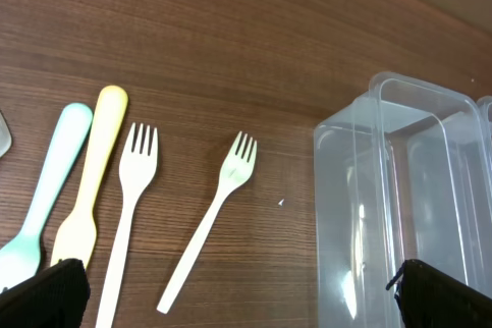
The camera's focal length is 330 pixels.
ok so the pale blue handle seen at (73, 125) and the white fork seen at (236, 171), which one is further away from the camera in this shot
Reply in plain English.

It's the white fork.

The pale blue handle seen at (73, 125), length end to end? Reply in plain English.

4.0in or so.

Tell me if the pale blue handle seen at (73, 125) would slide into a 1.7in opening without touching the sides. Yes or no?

Yes.

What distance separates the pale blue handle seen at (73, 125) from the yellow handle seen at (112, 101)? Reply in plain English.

Somewhere around 1.4in.

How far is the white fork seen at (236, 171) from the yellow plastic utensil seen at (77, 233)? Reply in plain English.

My estimate is 5.1in.

